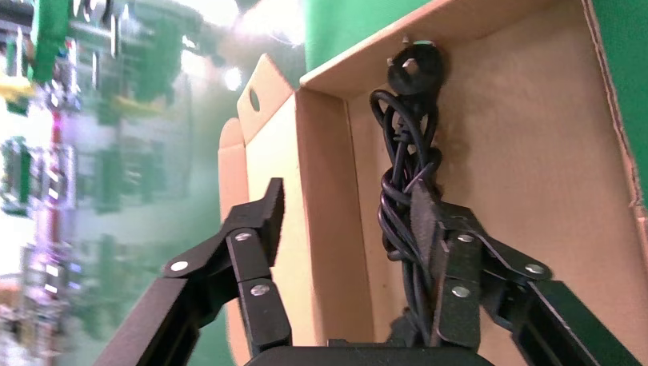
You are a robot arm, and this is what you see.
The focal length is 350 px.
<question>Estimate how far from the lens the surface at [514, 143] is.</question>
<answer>Depth: 0.208 metres.</answer>
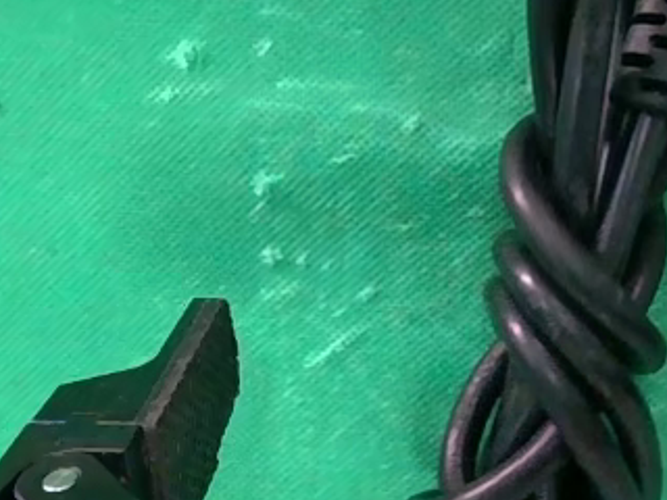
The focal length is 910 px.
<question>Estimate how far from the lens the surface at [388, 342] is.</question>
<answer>Depth: 0.189 metres.</answer>
